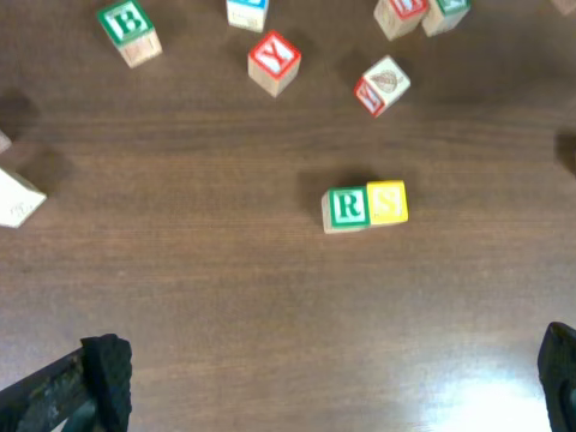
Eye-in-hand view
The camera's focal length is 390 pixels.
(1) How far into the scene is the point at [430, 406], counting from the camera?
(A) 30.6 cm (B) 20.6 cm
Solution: (A)
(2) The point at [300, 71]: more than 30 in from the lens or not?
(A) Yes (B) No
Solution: (B)
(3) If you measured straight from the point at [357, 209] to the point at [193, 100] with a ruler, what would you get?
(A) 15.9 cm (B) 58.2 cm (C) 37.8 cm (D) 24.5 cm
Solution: (A)
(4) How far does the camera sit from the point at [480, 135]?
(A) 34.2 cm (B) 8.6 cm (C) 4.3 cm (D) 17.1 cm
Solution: (A)
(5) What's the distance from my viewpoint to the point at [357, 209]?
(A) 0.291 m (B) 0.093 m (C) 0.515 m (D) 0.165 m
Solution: (A)
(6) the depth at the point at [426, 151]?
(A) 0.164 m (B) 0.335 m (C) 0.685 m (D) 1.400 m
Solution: (B)
